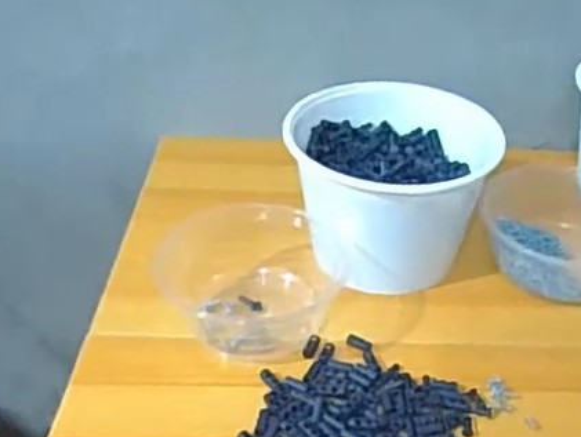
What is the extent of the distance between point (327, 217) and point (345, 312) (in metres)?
0.07

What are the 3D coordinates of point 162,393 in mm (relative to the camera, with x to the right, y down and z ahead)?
(-83, 115, 548)

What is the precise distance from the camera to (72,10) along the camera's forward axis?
0.79 metres

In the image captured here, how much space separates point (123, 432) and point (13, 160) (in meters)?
0.43

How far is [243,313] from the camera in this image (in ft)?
1.97

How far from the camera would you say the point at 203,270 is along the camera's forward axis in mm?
643

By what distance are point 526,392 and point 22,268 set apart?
1.954 feet

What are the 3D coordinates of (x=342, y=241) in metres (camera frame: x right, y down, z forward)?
(0.039, 0.017, 0.611)

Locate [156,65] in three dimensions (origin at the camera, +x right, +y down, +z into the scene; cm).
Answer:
(-12.6, -14.6, 80.9)

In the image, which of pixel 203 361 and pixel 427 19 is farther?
pixel 427 19

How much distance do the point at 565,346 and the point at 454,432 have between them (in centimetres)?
12.0

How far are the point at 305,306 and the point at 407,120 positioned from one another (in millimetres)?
187

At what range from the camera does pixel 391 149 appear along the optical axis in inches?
25.85

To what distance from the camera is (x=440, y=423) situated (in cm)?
51.9

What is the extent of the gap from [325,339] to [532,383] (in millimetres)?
147

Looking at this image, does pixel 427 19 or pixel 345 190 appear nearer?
pixel 345 190

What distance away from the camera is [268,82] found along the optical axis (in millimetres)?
804

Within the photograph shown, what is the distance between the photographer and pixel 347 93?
67.6cm

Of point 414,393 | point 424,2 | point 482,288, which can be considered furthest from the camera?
point 424,2

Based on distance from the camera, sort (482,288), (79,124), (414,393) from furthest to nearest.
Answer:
(79,124), (482,288), (414,393)

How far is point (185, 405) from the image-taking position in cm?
53.7

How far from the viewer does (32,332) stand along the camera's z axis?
990 millimetres

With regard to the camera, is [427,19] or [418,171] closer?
[418,171]
